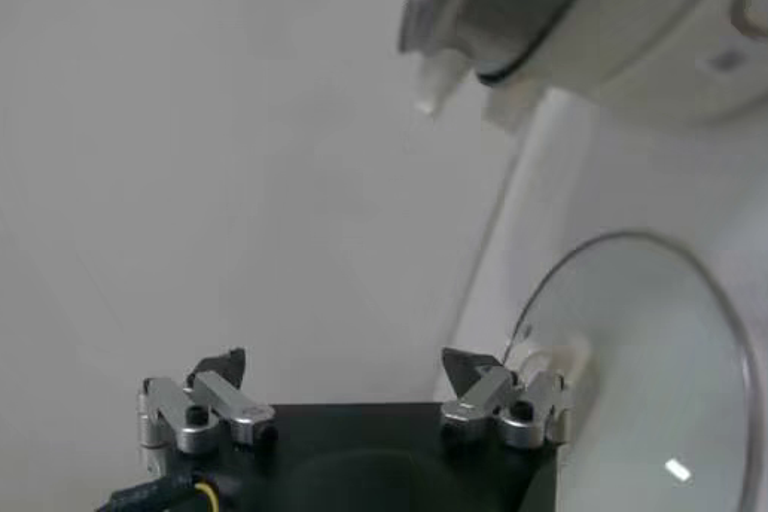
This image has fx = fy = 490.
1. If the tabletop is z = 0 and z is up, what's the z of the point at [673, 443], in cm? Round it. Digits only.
0
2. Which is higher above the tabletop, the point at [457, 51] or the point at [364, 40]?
point at [364, 40]
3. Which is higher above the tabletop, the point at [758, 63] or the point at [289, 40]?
point at [289, 40]
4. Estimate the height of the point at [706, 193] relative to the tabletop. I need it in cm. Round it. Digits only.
0
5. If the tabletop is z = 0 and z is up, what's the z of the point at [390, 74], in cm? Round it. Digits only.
20
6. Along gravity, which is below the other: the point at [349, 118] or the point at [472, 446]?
point at [472, 446]
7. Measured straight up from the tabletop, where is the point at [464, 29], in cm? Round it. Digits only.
19
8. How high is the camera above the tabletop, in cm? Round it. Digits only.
25
